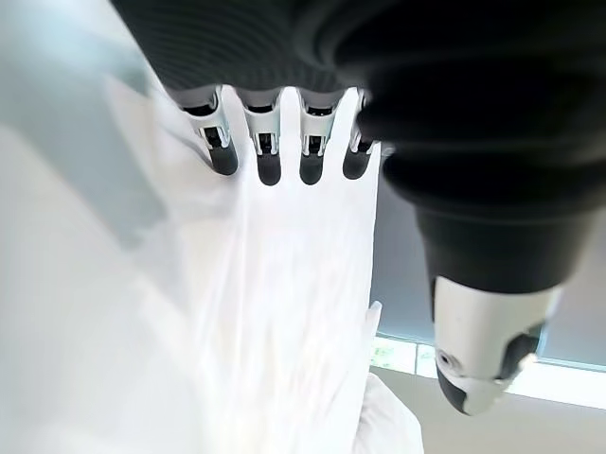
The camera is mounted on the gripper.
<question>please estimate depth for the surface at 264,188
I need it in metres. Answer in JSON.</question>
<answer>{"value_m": 0.248}</answer>
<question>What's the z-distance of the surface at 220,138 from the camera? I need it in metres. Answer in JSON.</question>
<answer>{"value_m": 0.139}</answer>
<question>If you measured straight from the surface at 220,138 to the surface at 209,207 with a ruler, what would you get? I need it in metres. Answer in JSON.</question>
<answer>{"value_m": 0.061}</answer>
